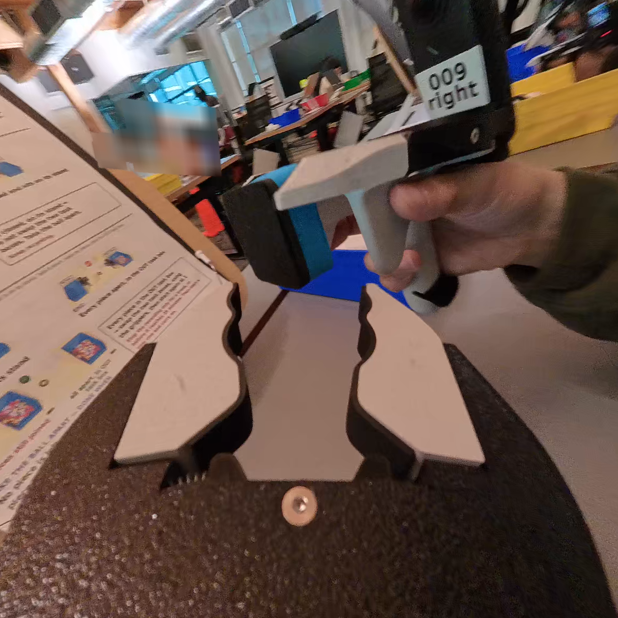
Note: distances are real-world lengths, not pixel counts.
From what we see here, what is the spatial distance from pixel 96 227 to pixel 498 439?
14.87 inches

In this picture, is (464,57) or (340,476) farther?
(340,476)

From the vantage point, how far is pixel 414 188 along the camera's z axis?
0.124 meters

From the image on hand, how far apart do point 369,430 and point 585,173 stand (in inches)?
8.91

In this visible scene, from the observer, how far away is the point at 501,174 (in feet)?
0.511

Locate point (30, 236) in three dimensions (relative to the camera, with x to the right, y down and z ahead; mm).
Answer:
(-263, -69, 263)

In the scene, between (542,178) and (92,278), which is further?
(92,278)

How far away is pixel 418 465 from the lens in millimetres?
62

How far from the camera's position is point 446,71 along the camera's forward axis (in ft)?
0.563

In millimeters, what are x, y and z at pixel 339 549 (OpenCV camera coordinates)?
(4, 37, 44)

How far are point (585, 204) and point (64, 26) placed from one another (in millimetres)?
6130

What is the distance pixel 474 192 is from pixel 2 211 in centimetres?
38.5

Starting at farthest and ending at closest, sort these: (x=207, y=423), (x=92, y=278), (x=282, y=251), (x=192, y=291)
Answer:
(x=192, y=291), (x=92, y=278), (x=282, y=251), (x=207, y=423)

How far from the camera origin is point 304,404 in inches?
13.30

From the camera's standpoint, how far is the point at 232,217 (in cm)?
13.9

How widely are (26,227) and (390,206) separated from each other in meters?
0.333

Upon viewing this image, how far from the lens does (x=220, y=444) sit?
67 millimetres

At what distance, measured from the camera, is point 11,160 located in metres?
0.277

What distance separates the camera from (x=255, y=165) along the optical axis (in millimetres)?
3240

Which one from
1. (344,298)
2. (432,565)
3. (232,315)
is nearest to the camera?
(432,565)

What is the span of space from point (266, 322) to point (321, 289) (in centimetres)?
11.0

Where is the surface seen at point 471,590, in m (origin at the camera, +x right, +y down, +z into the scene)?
(0.023, 0.040, 0.041)

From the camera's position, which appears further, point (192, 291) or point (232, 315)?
point (192, 291)
